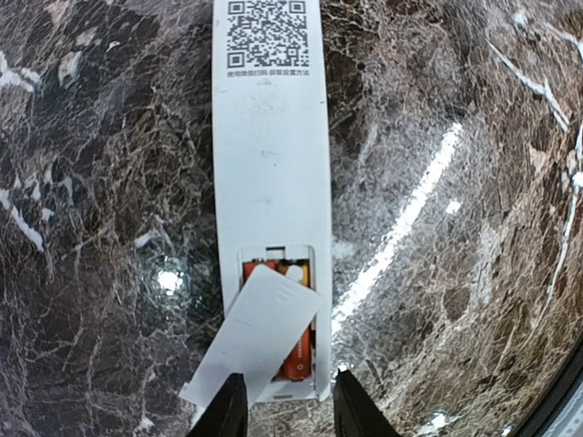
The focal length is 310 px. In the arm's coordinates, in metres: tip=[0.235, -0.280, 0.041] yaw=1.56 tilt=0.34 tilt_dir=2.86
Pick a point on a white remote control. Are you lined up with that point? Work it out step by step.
White remote control: pixel (271, 164)
Where the gripper would land: (288, 370)
Error right in the image: about -0.004 m
Error up in the image: about 0.070 m
Image right, in the arm's axes = (cos(yaw), sin(yaw)) = (cos(1.56), sin(1.56)) = (0.011, 1.000)
Image up, in the arm's axes = (-sin(yaw), cos(yaw)) = (-1.000, 0.011)
Move = error right * image right + error up * image up = -0.004 * (0.011, 1.000) + 0.070 * (-1.000, 0.011) = (-0.070, -0.003) m
Goal = tip + move = (0.235, -0.280) + (-0.070, -0.003) = (0.165, -0.283) m
Distance to move = sqrt((-0.070)^2 + (-0.003)^2) = 0.070 m
Lined up (within 0.02 m)? 0.070 >= 0.02, so no
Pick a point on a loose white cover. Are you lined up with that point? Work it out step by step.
Loose white cover: pixel (250, 338)
Where the gripper would land: (288, 370)
Error right in the image: about -0.012 m
Error up in the image: about 0.016 m
Image right, in the arm's axes = (cos(yaw), sin(yaw)) = (cos(1.56), sin(1.56)) = (0.011, 1.000)
Image up, in the arm's axes = (-sin(yaw), cos(yaw)) = (-1.000, 0.011)
Move = error right * image right + error up * image up = -0.012 * (0.011, 1.000) + 0.016 * (-1.000, 0.011) = (-0.016, -0.012) m
Goal = tip + move = (0.235, -0.280) + (-0.016, -0.012) = (0.219, -0.292) m
Distance to move = sqrt((-0.016)^2 + (-0.012)^2) = 0.02000 m
Lined up (within 0.02 m)? 0.02000 >= 0.02, so no
